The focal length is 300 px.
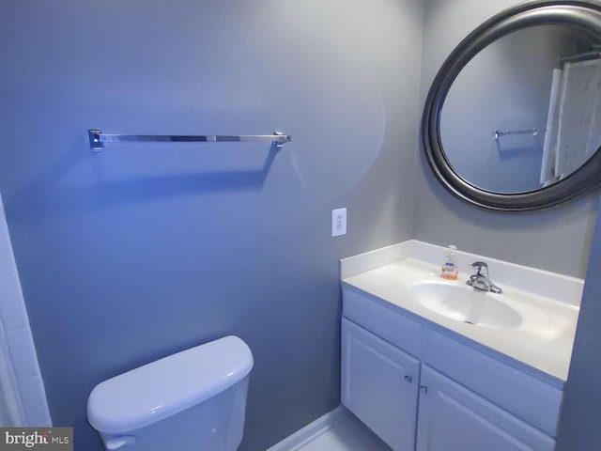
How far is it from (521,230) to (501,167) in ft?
0.95

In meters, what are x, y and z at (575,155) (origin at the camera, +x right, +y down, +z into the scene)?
(1.03, -0.26, 1.14)

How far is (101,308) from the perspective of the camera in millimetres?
944

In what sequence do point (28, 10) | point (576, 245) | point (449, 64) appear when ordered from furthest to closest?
point (449, 64)
point (576, 245)
point (28, 10)

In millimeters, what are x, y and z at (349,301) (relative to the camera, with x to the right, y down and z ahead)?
(240, 368, 1476)

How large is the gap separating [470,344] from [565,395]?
25 cm

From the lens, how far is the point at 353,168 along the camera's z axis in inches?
56.6

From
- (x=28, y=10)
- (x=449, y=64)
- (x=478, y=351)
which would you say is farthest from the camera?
(x=449, y=64)

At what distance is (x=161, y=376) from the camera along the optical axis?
0.96m

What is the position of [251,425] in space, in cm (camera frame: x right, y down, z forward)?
(-22, 88, 134)

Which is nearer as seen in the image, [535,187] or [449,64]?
[535,187]

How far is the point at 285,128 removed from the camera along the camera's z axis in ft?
3.92

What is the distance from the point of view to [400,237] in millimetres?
1733

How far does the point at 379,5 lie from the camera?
138 centimetres

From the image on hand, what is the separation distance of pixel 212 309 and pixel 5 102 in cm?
84

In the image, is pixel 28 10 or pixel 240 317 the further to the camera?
pixel 240 317

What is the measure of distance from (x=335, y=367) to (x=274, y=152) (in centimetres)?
114

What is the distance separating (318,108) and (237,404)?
3.83 ft

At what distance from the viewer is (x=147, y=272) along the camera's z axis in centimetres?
100

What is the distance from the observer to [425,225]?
1.70 metres

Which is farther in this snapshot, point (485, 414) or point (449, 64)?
point (449, 64)

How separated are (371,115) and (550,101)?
0.70 metres

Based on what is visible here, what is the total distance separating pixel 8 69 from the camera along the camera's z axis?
74cm
